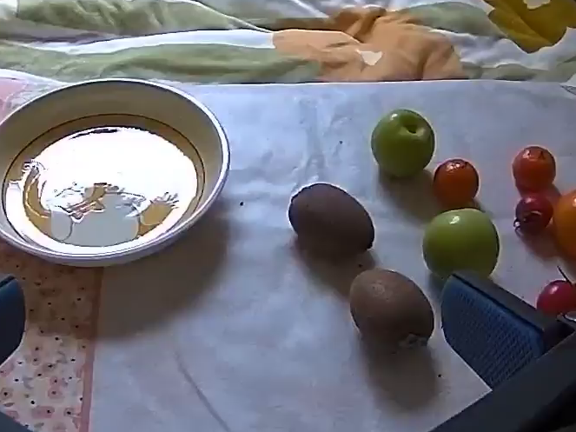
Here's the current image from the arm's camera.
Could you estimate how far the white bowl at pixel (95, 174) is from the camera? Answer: 20.4 inches
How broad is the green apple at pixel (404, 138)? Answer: 2.1 inches
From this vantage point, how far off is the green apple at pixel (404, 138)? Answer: 19.7 inches
